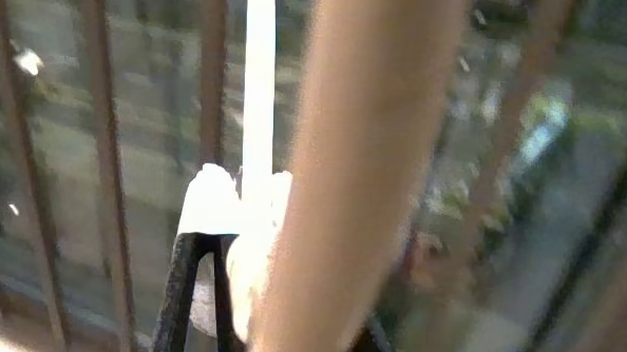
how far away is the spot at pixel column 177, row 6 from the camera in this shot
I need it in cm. The spot at pixel column 177, row 6 sits about 63.0 cm away.
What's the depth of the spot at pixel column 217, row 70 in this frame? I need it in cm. Close to 64.8 cm.
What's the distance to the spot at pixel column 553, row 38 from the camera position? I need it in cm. It's 52.6 cm away.
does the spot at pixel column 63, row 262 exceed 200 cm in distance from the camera No
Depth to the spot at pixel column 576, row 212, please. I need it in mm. The depth is 611 mm.
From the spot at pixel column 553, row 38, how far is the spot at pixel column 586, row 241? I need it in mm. I get 192 mm.
